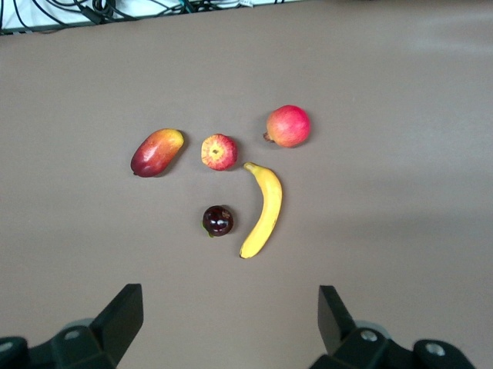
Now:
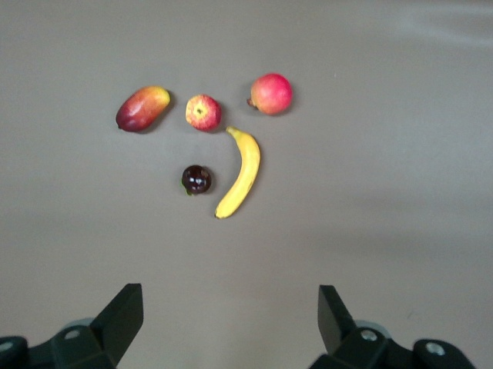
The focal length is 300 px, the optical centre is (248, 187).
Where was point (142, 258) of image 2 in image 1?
[168, 304]
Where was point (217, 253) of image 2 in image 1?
[245, 294]
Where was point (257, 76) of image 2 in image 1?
[272, 109]
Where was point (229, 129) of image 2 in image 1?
[247, 165]
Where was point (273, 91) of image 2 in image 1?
[290, 124]
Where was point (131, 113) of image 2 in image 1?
[145, 159]
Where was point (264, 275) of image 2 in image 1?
[297, 314]
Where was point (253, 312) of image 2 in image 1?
[289, 354]
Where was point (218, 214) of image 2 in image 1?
[243, 255]
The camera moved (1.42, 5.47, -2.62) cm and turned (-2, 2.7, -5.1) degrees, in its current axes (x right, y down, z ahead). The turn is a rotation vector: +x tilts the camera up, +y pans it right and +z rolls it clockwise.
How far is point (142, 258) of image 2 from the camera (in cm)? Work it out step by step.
Match in image 1: (168, 304)
Lens distortion: small
Without the rotation = (168, 304) rotated by (2, -2.7, 5.1) degrees = (144, 286)
Parallax in y = 286 - 258 = 28 px
Pixels from centre = 286 - 187 = 99 px
Depth = (focal length * move down - pixels from centre * move ahead) / parallax = (300 * 5.47 - 99 * (-2.62)) / 28 = (1641 - (-259.38)) / 28 = 1900.38 / 28 = 67.9 cm
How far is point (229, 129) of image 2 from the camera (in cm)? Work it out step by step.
Match in image 1: (247, 165)
Lens distortion: small
Without the rotation = (247, 165) rotated by (2, -2.7, 5.1) degrees = (235, 154)
Parallax in y = 154 - 129 = 25 px
Pixels from centre = 154 - 187 = -33 px
Depth = (focal length * move down - pixels from centre * move ahead) / parallax = (300 * 5.47 - (-33) * (-2.62)) / 25 = (1641 - 86.46) / 25 = 1554.54 / 25 = 62.2 cm
